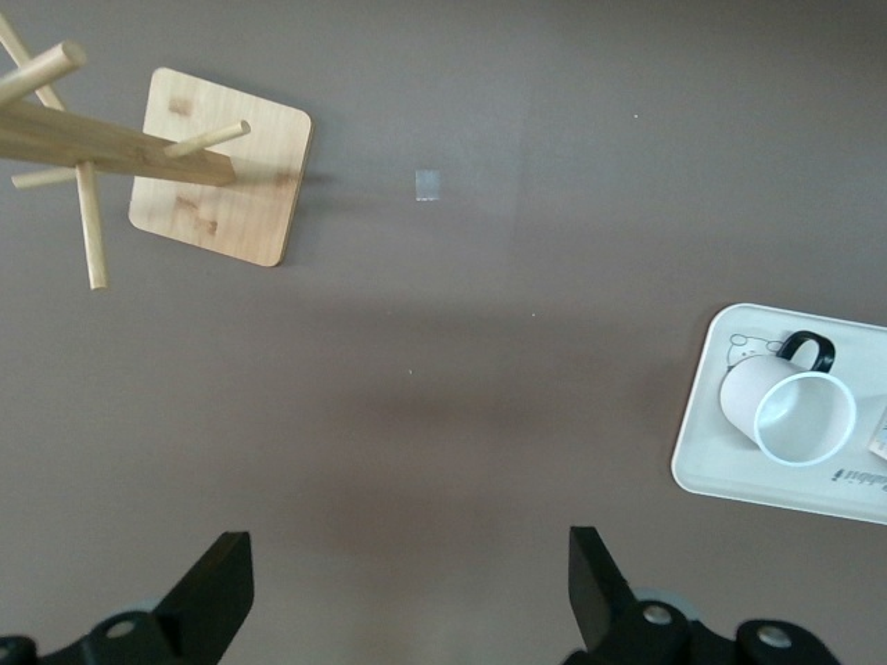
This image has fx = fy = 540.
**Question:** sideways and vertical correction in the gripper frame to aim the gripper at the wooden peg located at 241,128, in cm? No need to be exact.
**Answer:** left: 14, up: 19

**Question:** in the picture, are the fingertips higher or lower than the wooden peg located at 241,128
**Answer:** lower

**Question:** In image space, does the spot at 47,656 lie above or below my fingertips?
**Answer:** below

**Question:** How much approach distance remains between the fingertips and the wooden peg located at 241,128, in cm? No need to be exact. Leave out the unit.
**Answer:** 23

